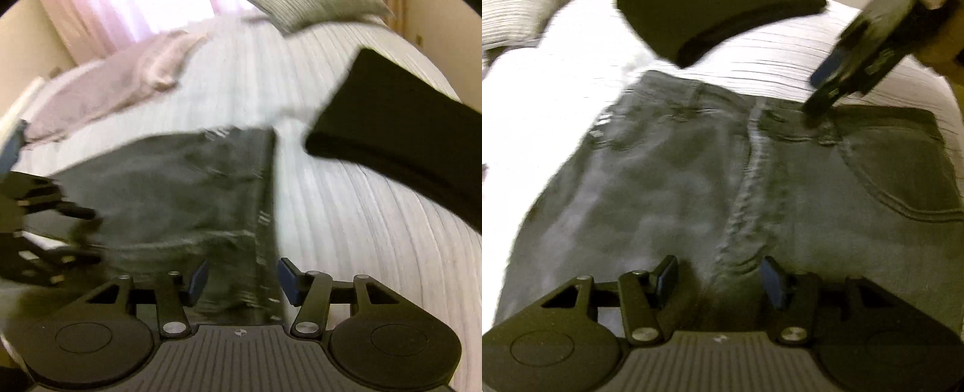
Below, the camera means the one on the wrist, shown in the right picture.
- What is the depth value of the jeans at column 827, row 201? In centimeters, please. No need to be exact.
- Estimated at 18 centimeters.
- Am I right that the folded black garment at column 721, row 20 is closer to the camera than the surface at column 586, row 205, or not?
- Nope.
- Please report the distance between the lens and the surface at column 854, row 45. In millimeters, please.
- I'd estimate 153 millimeters.
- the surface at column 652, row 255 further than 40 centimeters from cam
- Nope.
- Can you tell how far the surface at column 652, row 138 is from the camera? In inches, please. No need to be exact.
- The depth is 9 inches.
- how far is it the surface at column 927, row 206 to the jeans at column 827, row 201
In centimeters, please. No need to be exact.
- Just about 10 centimeters.
